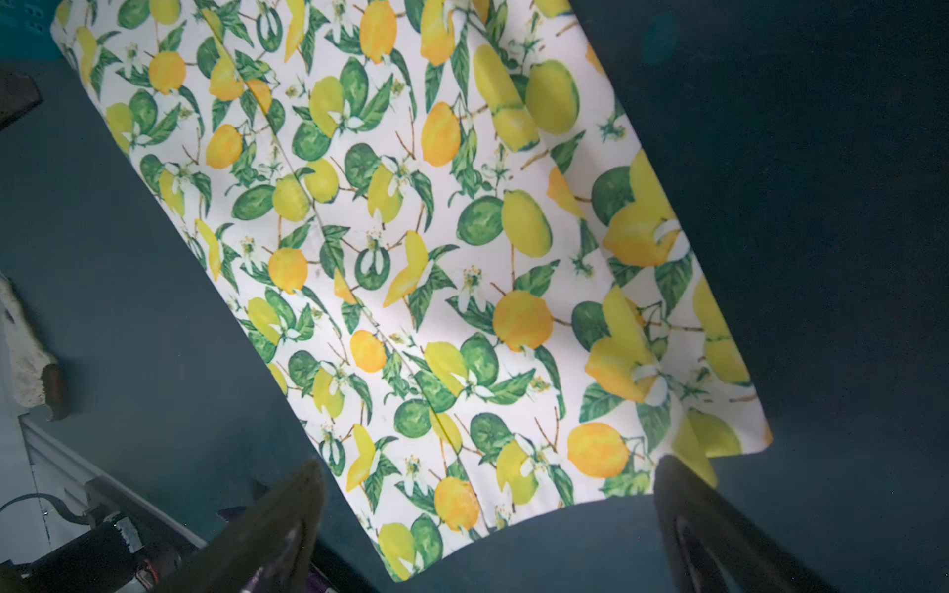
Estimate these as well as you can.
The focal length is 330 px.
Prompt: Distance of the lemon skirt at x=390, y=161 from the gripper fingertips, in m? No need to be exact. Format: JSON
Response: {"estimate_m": 0.13}

